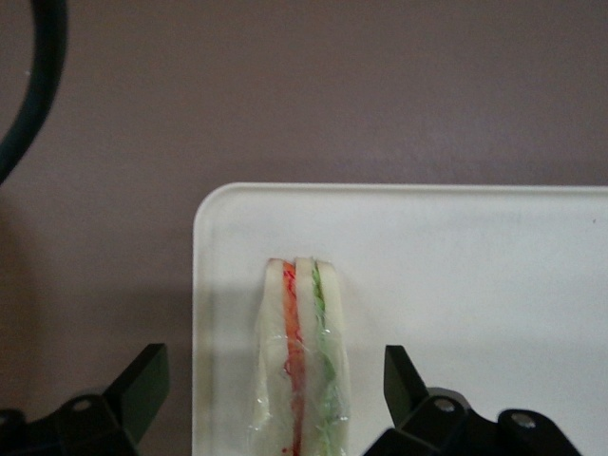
Prompt: How far is it from the sandwich at (299, 357) over to point (571, 224) in cm?
Response: 20.9

Prompt: Does the sandwich at (299, 357) or the tray at (475, 284) sit farther from the camera?
Response: tray

Prompt: Depth estimate for point (83, 279), please. (in cm)
Response: 28.2

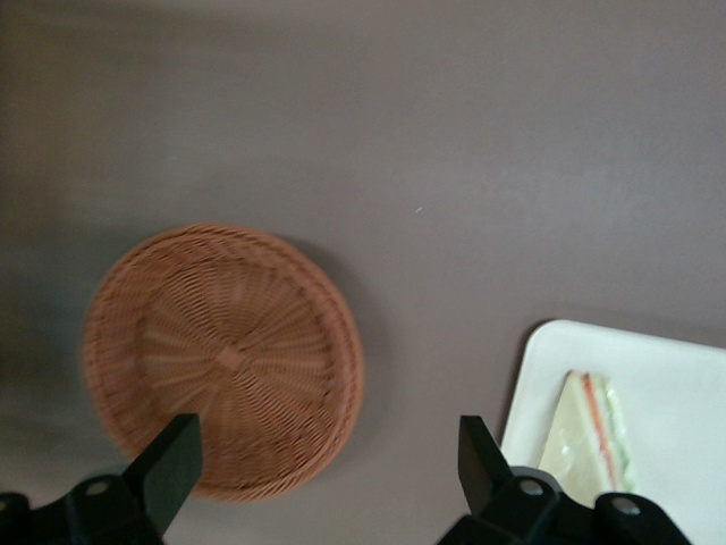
Prompt: How far is it from the round basket at (224, 358) over to the tray at (670, 375) in cm?
Response: 47.9

Prompt: Depth estimate for the round basket at (224, 358), please. (in cm)
Response: 48.0

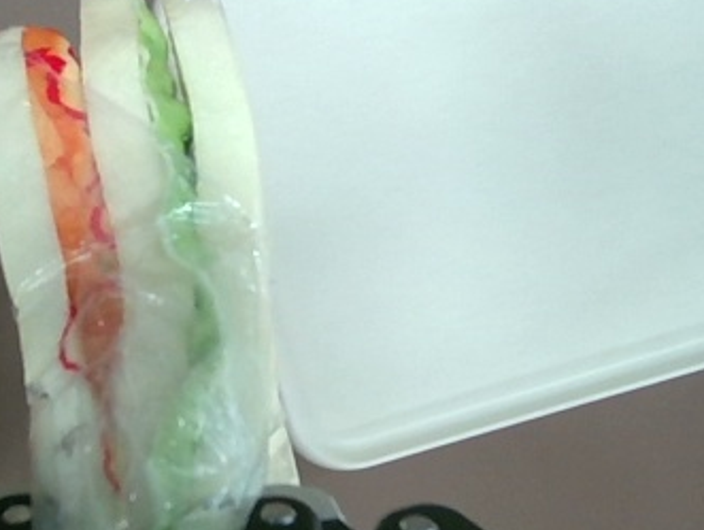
Prompt: How far is it from the tray at (568, 109) over to point (275, 201) in cm?
Response: 14.6

Prompt: Depth estimate for the sandwich at (124, 343), please. (in cm)
Response: 12.3

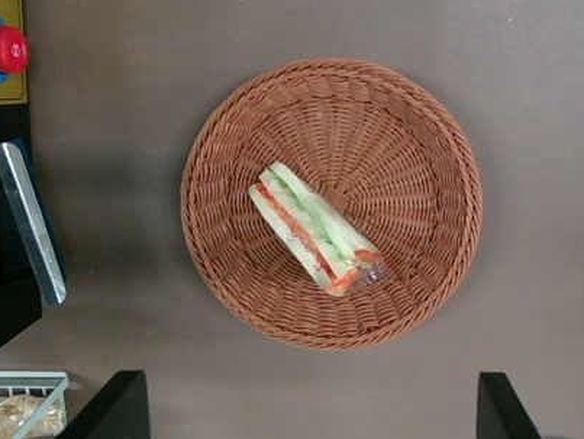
Prompt: How far is it from point (184, 276) over to the basket at (397, 122) in cm?
Response: 28.9

Prompt: Depth estimate for point (263, 223), please. (in cm)
Response: 60.4

